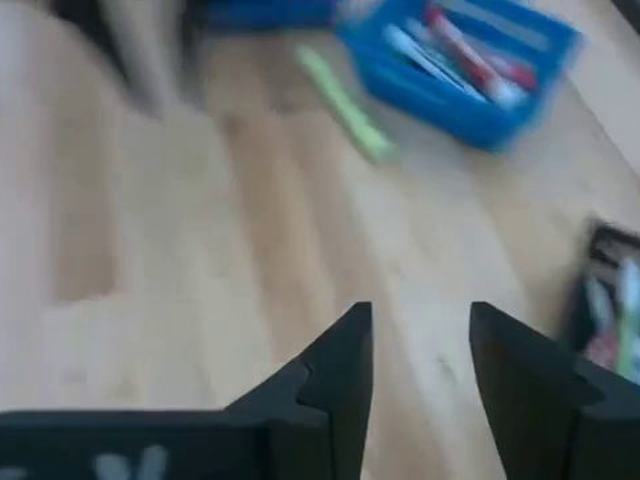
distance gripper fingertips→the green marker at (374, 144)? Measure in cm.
25.7 cm
